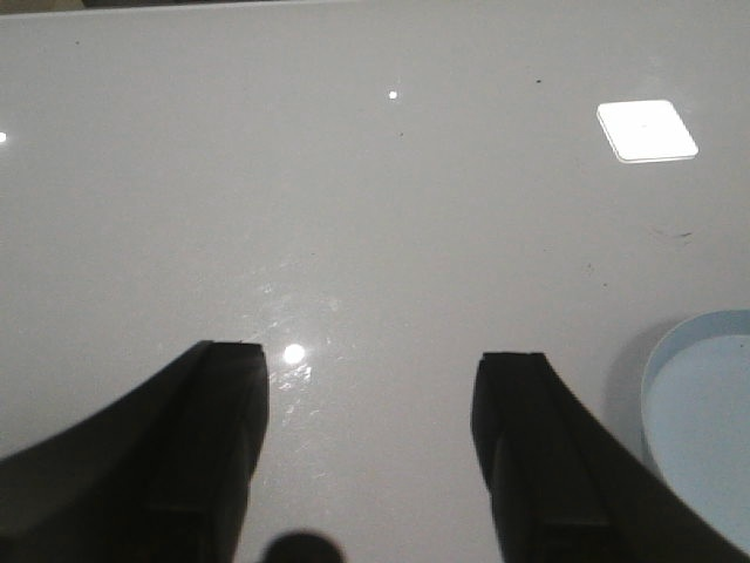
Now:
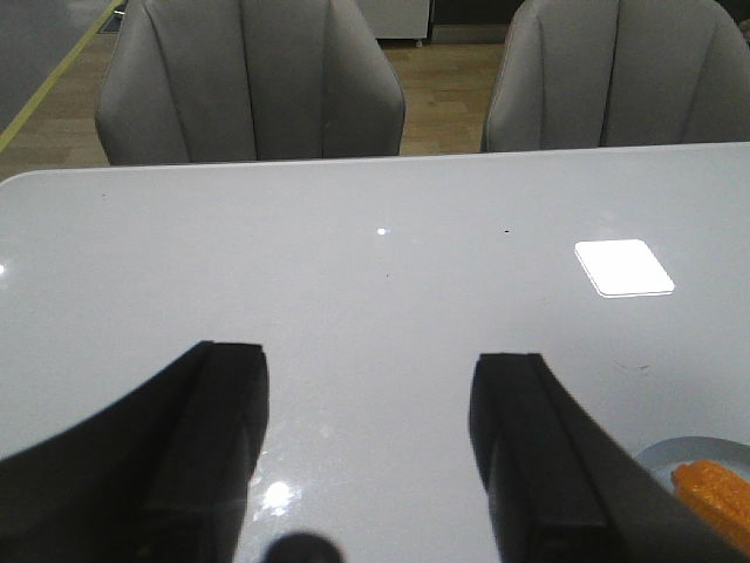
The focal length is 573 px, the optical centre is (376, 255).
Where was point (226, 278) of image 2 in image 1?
[222, 139]
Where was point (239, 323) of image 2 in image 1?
[238, 188]
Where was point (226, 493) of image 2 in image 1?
on the gripper
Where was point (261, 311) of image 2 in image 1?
[262, 175]
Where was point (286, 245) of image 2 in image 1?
[287, 101]
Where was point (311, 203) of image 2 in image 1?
[314, 52]
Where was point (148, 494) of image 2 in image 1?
on the gripper
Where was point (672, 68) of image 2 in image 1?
out of view
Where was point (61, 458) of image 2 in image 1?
on the gripper
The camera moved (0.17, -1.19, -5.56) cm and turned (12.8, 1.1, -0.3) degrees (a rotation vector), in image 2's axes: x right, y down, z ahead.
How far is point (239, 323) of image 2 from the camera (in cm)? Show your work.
Match in image 1: (238, 188)
Lens distortion: small
Without the rotation = (238, 188) rotated by (-12.8, -1.1, 0.3) degrees = (226, 316)
Shift in x = 226 - 239 = -13 px
Pixels from centre = 226 - 376 = -150 px
Depth = (focal length * move right - pixels from centre * move ahead) / shift = (573 * 0.17 - (-150) * (-5.56)) / (-13) = (97.41 - 834) / (-13) = -736.59 / (-13) = 56.7 cm
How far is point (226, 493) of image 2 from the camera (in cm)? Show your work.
Match in image 1: it moves with the camera, so can't triangulate
Depth ~ 8.1 cm
